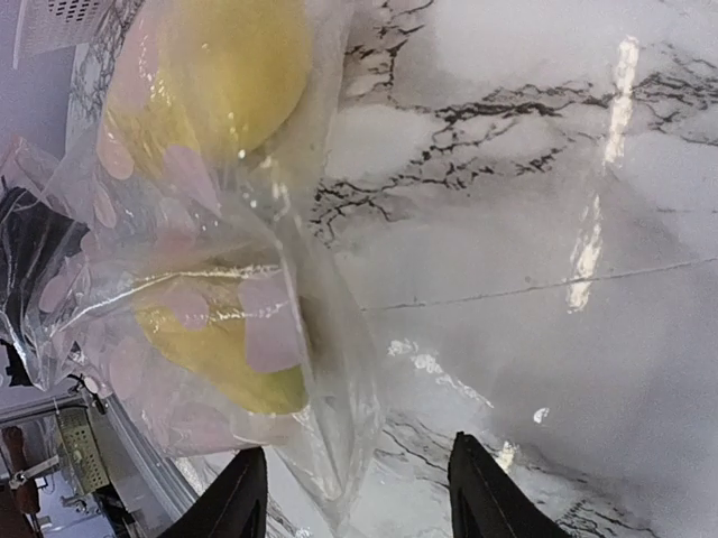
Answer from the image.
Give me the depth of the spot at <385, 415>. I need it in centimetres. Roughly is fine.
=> 13 centimetres.
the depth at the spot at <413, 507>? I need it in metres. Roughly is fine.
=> About 0.12 metres.
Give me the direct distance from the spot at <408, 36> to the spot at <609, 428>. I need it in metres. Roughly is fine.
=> Best guess: 0.12 metres.
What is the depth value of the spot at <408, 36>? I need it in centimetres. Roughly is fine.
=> That's 10 centimetres.
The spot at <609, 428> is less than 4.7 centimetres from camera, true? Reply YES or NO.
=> NO
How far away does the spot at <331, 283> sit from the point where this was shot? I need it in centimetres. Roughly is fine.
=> 13 centimetres from the camera.
